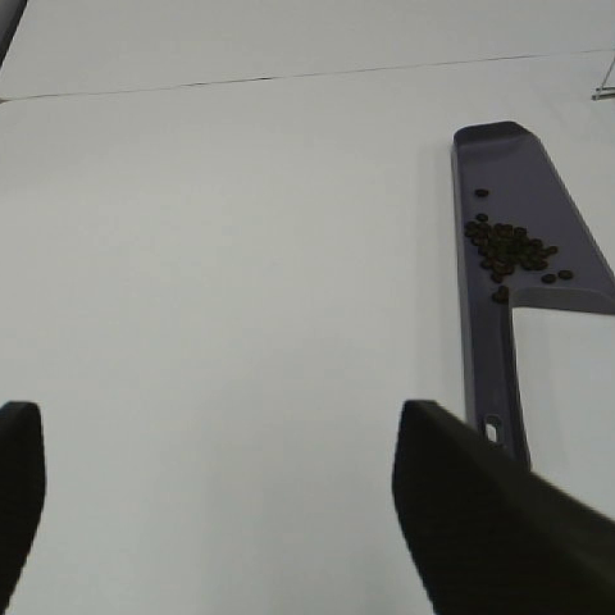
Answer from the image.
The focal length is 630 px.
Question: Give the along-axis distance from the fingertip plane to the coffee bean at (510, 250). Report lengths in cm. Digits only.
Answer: 36.6

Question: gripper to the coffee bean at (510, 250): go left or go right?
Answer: right

